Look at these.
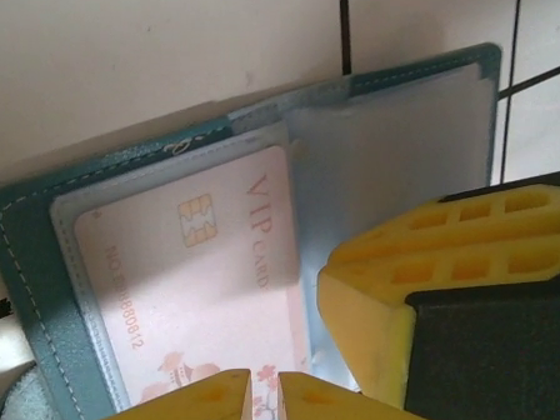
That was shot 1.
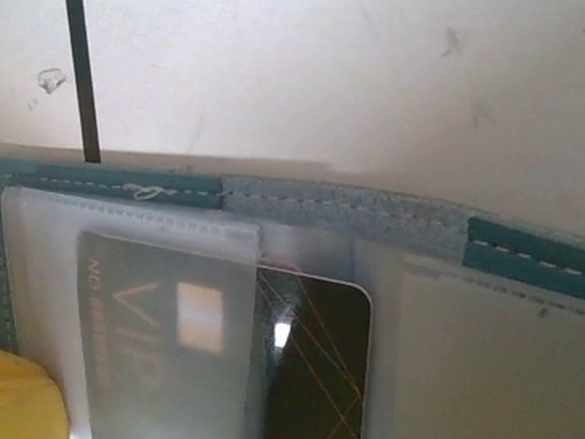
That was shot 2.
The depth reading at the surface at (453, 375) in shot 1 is 4 inches.
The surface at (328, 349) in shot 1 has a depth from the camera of 6 inches.
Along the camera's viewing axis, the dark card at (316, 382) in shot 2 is 4 inches out.
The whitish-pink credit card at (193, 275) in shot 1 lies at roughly 5 inches from the camera.
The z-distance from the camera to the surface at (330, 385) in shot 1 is 3 inches.
